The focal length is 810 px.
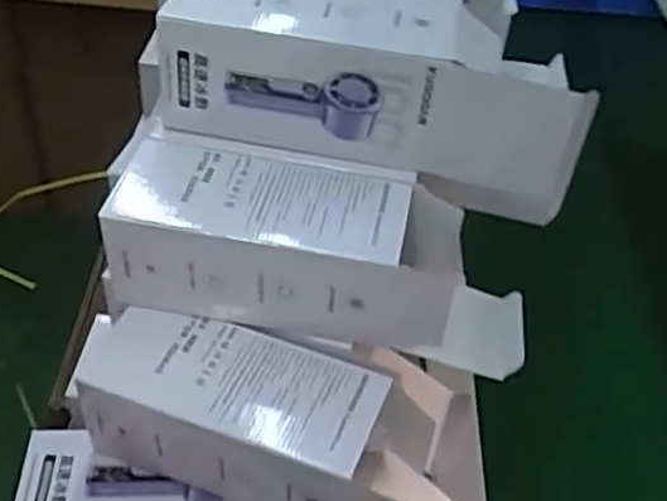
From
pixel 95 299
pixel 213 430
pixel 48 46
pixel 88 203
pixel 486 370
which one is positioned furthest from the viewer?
pixel 88 203

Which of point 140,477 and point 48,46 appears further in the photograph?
point 48,46

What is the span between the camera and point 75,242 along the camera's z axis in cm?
171.4

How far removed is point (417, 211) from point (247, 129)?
0.360 ft

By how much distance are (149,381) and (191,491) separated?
77 millimetres

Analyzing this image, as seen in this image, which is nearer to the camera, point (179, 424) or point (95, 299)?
point (179, 424)

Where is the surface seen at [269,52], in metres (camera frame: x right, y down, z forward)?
(-0.035, -0.106, 0.434)

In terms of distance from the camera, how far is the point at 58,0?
1452 mm

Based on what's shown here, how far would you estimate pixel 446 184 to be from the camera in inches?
18.25

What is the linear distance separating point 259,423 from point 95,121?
4.327ft

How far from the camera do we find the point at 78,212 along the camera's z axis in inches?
66.28

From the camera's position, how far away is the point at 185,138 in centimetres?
48.1

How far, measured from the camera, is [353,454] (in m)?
0.406

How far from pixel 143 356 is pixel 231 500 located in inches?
3.82

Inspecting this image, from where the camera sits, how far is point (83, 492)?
0.465 metres

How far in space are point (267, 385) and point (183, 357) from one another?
52mm

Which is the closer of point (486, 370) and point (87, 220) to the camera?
point (486, 370)

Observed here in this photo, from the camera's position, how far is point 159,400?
16.93 inches

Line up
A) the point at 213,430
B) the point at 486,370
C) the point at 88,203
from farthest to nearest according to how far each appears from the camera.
1. the point at 88,203
2. the point at 486,370
3. the point at 213,430

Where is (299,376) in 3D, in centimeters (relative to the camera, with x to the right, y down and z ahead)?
(-1.9, 6.9, 44.0)

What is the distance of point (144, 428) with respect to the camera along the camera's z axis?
0.444 m

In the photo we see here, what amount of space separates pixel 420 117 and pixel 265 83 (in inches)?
3.45

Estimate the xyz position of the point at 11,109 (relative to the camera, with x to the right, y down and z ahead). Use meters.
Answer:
(-0.661, -0.290, 1.648)
